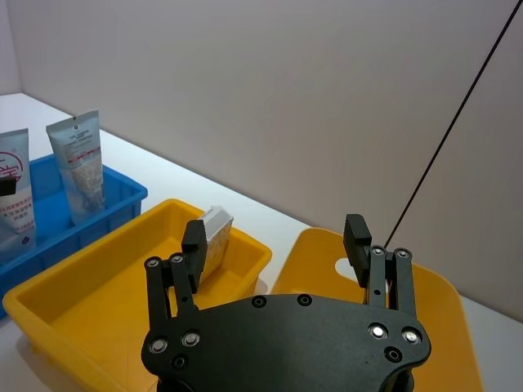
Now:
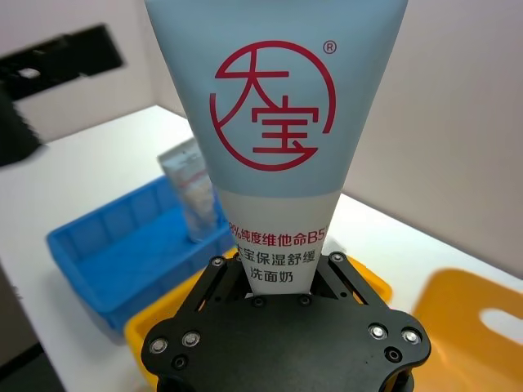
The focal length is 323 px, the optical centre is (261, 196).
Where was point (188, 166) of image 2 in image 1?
[79, 142]
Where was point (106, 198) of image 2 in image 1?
out of view
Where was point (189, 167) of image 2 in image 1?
[80, 143]
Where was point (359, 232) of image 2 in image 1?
[242, 218]
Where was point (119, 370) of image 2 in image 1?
out of view
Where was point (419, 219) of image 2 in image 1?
[290, 207]
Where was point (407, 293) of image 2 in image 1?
[282, 263]
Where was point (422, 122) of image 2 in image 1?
[292, 124]
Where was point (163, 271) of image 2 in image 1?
[49, 244]
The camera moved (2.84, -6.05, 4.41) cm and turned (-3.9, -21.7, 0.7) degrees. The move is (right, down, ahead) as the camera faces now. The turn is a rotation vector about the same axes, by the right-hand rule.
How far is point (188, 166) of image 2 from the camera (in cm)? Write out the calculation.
Match in image 1: (79, 142)
Lens distortion: small
With the camera's turn undone = (79, 142) rotated by (3.9, 21.7, -0.7) degrees = (215, 128)
Shift in y = 128 − 166 = -38 px
Pixels from centre = 128 − 196 = -68 px
Depth = (focal length × move down − pixels from centre × move ahead) ÷ shift = (323 × (-6.05) − (-68) × 4.41) ÷ (-38) = (-1954.15 − (-299.88)) ÷ (-38) = -1654.27 ÷ (-38) = 43.5 cm
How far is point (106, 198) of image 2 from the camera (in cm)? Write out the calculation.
Match in image 1: out of view, so can't triangulate
Depth by eye ≈ 61.0 cm
